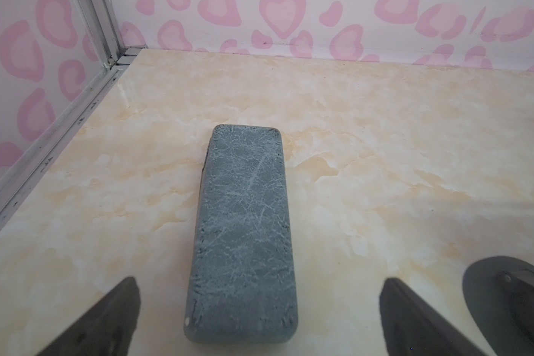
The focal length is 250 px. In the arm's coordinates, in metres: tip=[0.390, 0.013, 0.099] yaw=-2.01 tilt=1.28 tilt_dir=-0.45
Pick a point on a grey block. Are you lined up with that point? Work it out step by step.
Grey block: at (242, 288)
Spot straight below the gripper: (252, 339)
Gap right in the image ≈ -0.007 m
Gap up in the image ≈ 0.023 m
Image right, in the arm's axes = (cos(yaw), sin(yaw)) = (cos(-2.01), sin(-2.01)) = (-0.425, -0.905)
Image up, in the arm's axes = (-sin(yaw), cos(yaw)) = (0.905, -0.425)
Move = gap right · image right + gap up · image up = -0.007 · (-0.425, -0.905) + 0.023 · (0.905, -0.425) = (0.024, -0.003) m
Goal = tip + move = (0.390, 0.013) + (0.024, -0.003) = (0.414, 0.010) m
Length of the move = √(0.024² + (-0.003)²) = 0.024 m
Lined up (within 0.02 m)? 0.024 ≥ 0.02, so no
